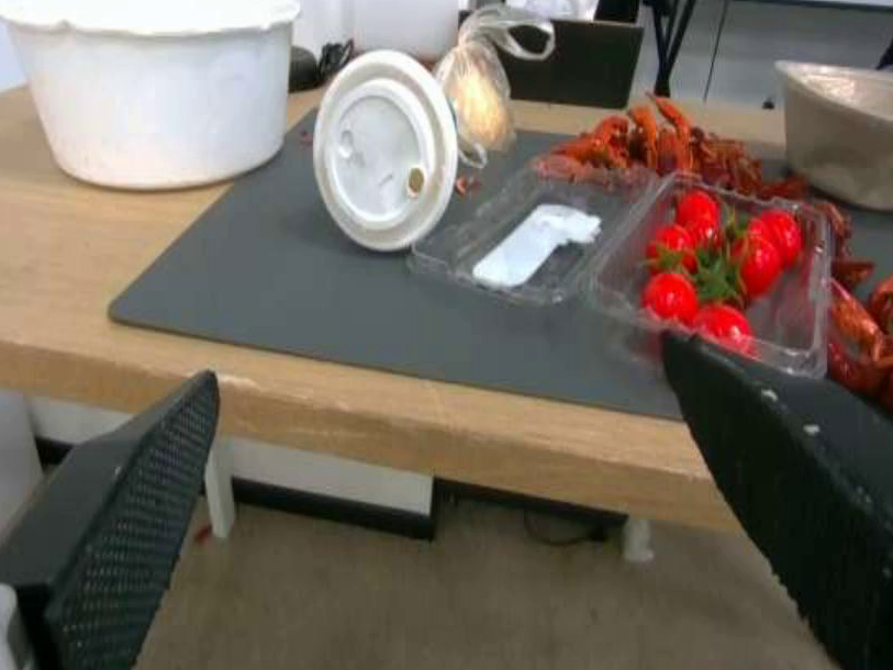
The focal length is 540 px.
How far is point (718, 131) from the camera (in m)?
0.657
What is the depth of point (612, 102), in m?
0.700
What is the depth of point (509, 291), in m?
0.288
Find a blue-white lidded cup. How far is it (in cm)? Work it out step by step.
Position in the image: (384, 149)
Edges: (312, 151), (458, 151)
Size in the image = 458 − 312 = 146 px
Real size ≈ 8.9 cm
Distance from the camera = focal length × real size / size in the image = 540 × 8.9 / 146 = 32.9 cm
